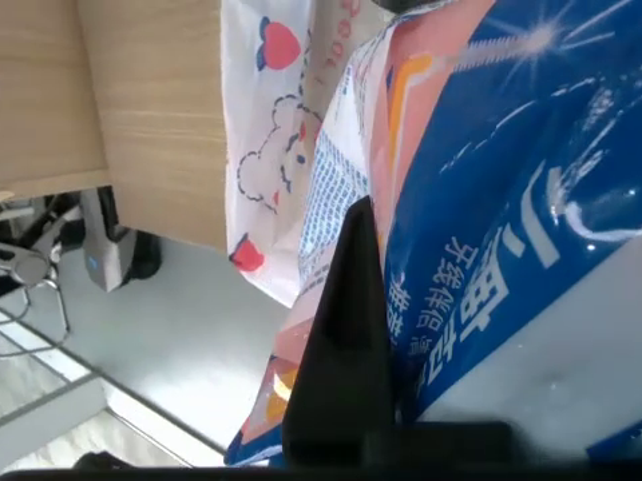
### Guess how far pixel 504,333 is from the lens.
Its depth is about 5.8 centimetres.

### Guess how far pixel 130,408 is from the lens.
Its depth is about 235.8 centimetres.

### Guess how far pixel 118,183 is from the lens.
Its depth is about 51.9 centimetres.

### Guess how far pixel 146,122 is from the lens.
Its depth is about 45.1 centimetres.

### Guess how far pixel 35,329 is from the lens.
Its depth is about 293.1 centimetres.

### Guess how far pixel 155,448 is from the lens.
Its depth is about 228.9 centimetres.

